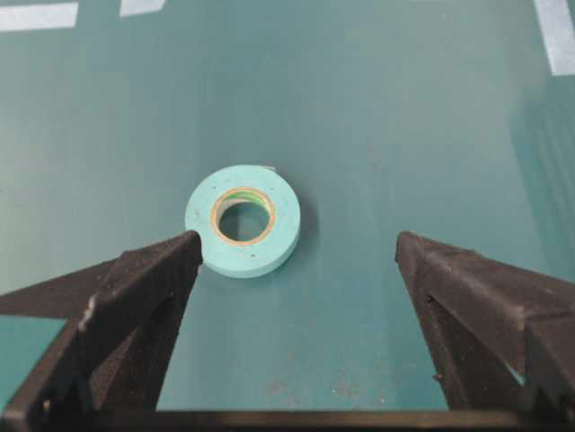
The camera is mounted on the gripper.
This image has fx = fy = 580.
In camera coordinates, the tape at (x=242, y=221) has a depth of 27.9 cm.
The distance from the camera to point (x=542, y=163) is 28.7 cm.
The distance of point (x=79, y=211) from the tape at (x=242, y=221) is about 8.0 cm.
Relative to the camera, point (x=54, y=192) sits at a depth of 28.9 cm.
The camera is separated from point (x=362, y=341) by 25.5 cm.
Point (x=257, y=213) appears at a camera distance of 28.1 cm.
